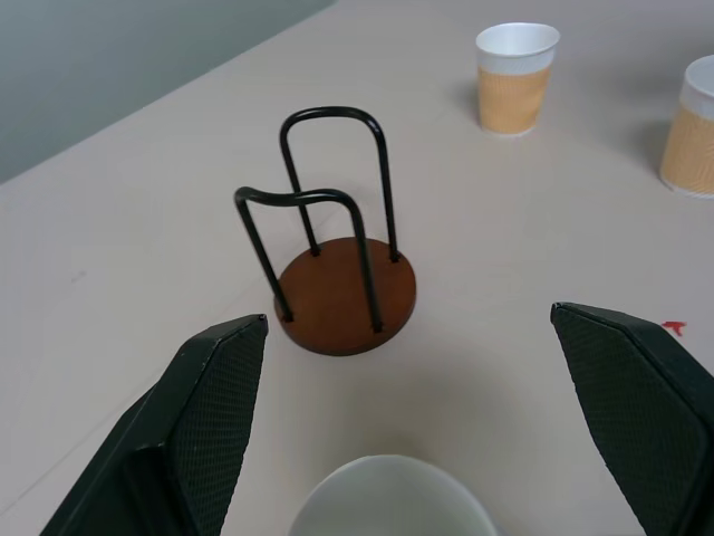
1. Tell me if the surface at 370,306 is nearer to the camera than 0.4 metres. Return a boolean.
true
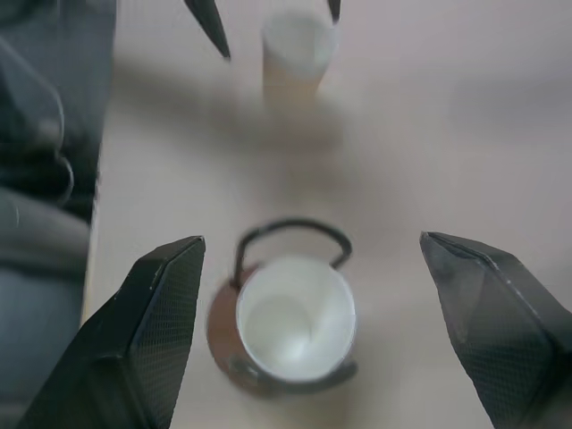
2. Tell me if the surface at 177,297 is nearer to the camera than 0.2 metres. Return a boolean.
true
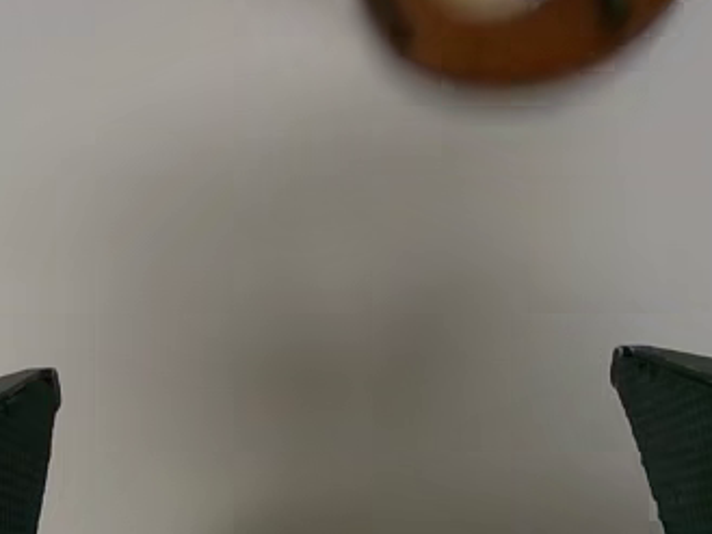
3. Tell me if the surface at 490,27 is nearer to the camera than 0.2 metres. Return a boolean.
false
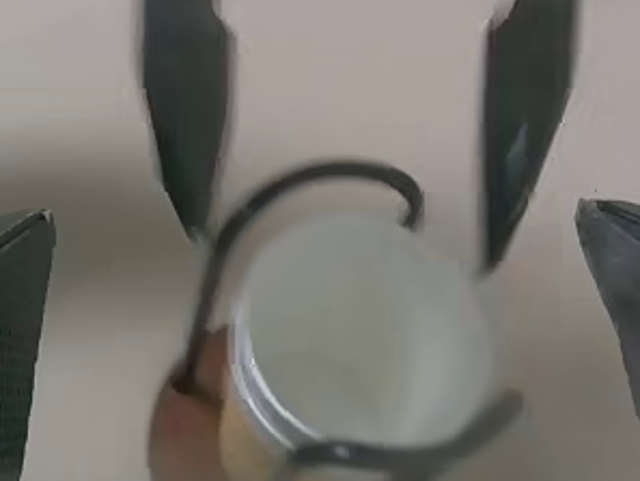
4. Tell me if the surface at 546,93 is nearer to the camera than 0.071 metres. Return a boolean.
false
